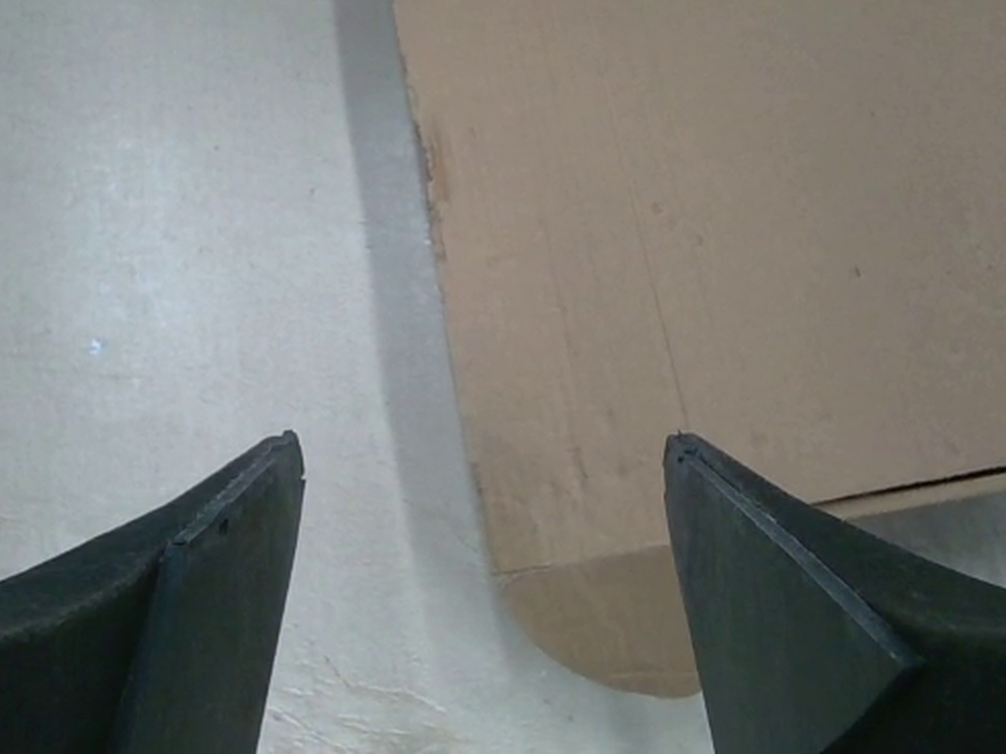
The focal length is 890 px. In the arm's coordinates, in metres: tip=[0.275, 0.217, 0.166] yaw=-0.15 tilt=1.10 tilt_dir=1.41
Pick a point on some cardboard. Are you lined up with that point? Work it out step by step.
Cardboard: at (845, 230)
Going straight down, the gripper lands at: (480, 473)
Gap right in the picture ~ 0.105 m
Gap up in the picture ~ 0.068 m
Picture right, in the arm's axes = (cos(yaw), sin(yaw)) = (cos(-0.15), sin(-0.15)) = (0.989, -0.149)
Picture up, in the arm's axes = (-sin(yaw), cos(yaw)) = (0.149, 0.989)
Move = gap right * picture right + gap up * picture up = 0.105 * (0.989, -0.149) + 0.068 * (0.149, 0.989) = (0.114, 0.052) m
Goal = tip + move = (0.275, 0.217) + (0.114, 0.052) = (0.389, 0.269) m
Distance to move = sqrt(0.114**2 + 0.052**2) = 0.125 m
Lined up (within 0.02 m)? 0.125 >= 0.02, so no
